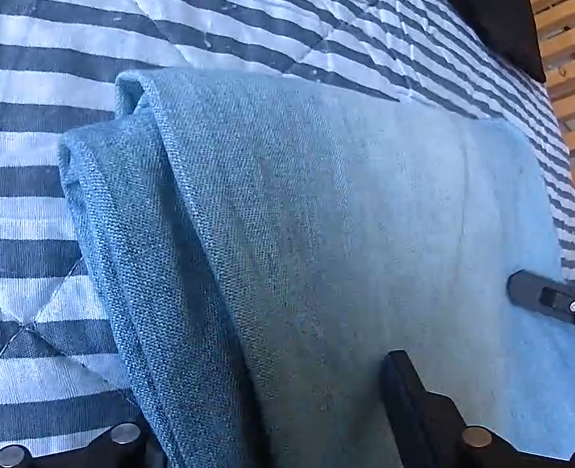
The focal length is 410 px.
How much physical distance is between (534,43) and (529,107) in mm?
95

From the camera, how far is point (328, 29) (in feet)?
0.577

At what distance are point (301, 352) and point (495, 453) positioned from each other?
0.051m

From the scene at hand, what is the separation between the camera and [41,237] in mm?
88

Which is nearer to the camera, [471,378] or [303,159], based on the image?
[303,159]

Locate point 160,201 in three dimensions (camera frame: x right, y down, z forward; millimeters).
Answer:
(-26, -7, 82)

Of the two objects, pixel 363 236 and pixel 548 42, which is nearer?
pixel 363 236

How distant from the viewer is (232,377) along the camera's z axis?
0.274ft

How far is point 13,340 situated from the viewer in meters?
0.078

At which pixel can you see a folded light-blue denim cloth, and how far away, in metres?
[319,221], 0.107 metres

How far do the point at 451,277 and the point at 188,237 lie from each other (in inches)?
4.19

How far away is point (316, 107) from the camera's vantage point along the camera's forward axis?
115 mm

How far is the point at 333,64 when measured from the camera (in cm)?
17.2

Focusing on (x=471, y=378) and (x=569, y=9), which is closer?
(x=471, y=378)

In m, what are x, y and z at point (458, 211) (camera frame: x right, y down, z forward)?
(0.072, -0.010, 0.160)

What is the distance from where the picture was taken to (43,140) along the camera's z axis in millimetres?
92

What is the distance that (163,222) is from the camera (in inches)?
3.19

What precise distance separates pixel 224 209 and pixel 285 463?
6.1cm
